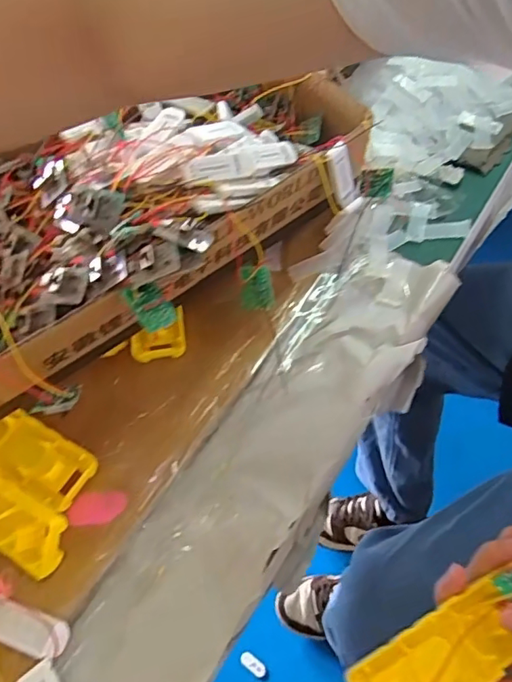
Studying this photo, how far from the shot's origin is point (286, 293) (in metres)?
0.470

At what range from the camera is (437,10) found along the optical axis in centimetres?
20.6

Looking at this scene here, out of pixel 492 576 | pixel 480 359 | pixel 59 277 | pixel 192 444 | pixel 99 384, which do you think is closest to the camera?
pixel 492 576

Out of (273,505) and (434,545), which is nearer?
(273,505)

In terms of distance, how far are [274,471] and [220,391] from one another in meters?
0.080

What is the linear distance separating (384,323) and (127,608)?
10.78 inches

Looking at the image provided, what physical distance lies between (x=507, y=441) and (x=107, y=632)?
74.0cm

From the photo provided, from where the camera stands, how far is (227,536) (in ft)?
1.161

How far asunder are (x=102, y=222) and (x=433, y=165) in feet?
1.156

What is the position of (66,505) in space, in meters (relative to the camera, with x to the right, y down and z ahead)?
(-0.129, 0.111, 0.377)

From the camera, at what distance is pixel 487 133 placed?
55.9 cm

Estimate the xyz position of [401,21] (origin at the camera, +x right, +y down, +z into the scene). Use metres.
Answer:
(0.060, -0.133, 0.210)

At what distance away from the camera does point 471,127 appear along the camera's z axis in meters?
0.563

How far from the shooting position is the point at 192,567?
13.65 inches

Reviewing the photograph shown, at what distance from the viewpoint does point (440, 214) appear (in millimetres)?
508

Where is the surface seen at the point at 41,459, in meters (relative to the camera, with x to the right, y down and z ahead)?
(-0.152, 0.083, 0.392)

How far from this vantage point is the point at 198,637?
322 mm

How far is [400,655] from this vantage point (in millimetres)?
292

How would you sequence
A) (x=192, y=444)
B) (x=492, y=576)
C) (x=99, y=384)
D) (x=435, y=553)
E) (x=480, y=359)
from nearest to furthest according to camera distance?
(x=492, y=576), (x=192, y=444), (x=99, y=384), (x=435, y=553), (x=480, y=359)

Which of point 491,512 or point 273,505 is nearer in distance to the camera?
point 273,505

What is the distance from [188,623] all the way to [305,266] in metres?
0.287

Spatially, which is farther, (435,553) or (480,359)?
(480,359)

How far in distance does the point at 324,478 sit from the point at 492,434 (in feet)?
1.999
